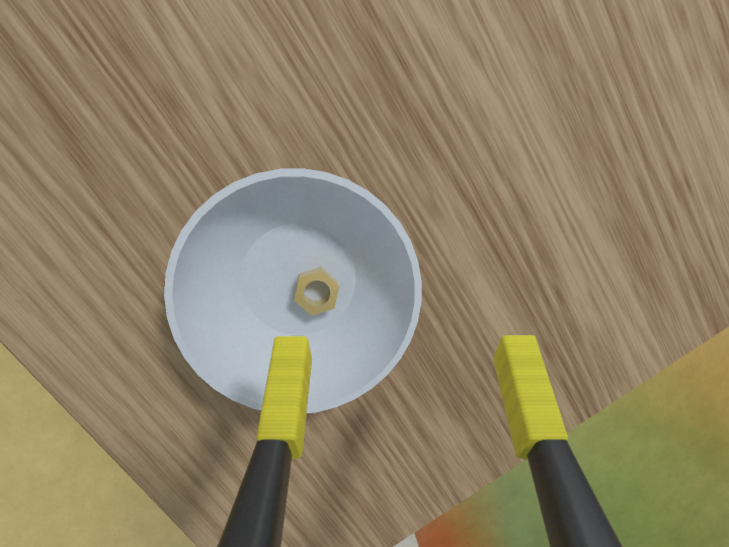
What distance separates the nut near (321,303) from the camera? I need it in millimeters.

The depth is 203 mm.

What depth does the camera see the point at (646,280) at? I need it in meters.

I'd say 0.238 m.

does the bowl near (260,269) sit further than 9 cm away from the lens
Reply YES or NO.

YES.

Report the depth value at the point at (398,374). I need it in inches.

That's 9.0 in.

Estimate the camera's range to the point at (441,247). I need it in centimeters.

It's 21.7 cm away.

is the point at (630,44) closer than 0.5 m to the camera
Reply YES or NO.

YES.

